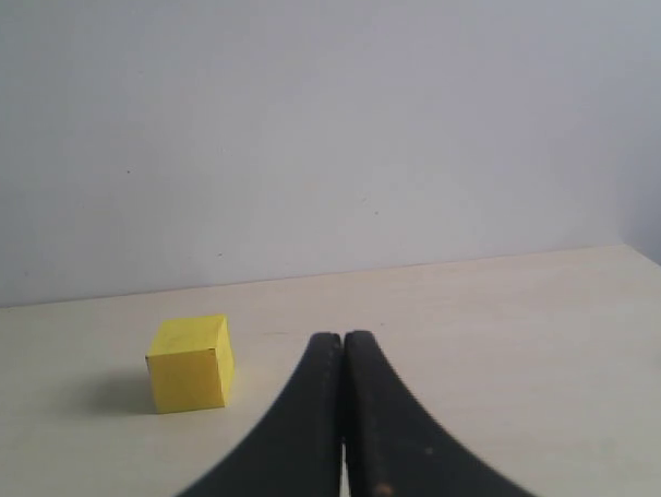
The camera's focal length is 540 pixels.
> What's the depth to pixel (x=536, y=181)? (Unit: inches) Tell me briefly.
Roughly 26.8 in.
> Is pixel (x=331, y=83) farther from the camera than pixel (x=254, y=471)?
Yes.
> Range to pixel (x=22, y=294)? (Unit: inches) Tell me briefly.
The depth is 26.8 in.
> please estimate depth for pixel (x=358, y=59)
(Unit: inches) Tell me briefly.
It's roughly 24.1 in from the lens.
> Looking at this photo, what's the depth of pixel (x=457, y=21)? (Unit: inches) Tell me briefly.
It's roughly 23.9 in from the lens.
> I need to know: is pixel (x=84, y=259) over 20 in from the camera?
Yes.
